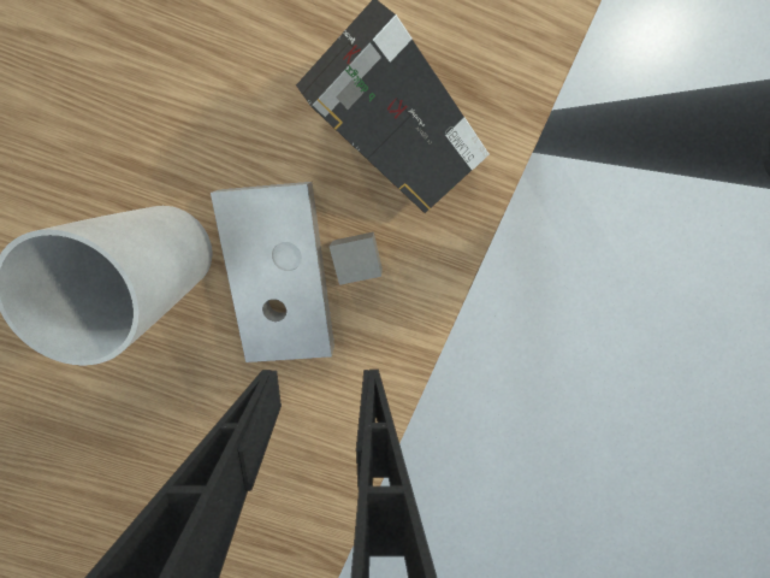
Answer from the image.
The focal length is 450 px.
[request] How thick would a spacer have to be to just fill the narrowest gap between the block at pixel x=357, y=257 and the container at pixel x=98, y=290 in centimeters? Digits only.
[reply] 11
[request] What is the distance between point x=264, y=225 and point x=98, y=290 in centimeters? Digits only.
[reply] 14
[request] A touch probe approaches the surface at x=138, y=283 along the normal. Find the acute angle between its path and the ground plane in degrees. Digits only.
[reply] 0
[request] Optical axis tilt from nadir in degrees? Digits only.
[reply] 19
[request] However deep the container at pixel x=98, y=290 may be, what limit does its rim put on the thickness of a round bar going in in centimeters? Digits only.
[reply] 8
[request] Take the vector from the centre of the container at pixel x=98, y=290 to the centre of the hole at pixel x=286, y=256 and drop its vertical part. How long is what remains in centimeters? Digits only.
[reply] 11
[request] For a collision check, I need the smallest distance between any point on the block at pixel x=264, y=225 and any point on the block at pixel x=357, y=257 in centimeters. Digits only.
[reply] 1
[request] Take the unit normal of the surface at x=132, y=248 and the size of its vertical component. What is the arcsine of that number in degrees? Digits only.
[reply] 2
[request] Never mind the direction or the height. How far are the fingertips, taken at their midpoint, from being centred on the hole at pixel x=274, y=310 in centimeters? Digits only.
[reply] 11
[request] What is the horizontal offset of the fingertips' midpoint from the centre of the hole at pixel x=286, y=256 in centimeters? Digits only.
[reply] 8
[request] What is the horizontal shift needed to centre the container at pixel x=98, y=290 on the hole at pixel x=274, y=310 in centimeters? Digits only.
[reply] 11
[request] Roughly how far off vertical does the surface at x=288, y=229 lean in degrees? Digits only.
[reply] 90
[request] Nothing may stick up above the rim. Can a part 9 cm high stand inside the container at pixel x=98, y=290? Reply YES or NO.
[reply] YES
